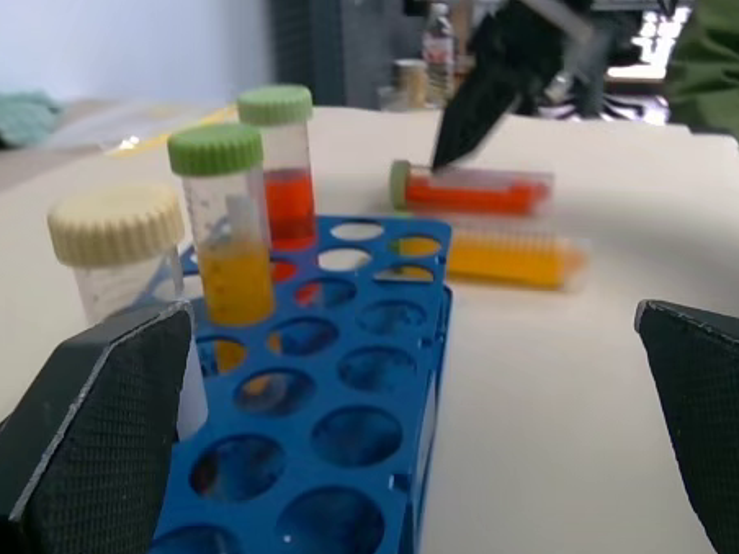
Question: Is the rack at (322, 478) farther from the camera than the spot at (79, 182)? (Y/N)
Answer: N

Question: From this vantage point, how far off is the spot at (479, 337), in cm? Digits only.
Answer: 31.9

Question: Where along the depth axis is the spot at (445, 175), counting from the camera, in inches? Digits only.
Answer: 18.2

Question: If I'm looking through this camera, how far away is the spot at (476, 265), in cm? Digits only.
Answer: 36.3

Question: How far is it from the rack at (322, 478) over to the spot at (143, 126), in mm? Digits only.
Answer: 641

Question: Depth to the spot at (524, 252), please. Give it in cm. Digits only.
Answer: 35.7

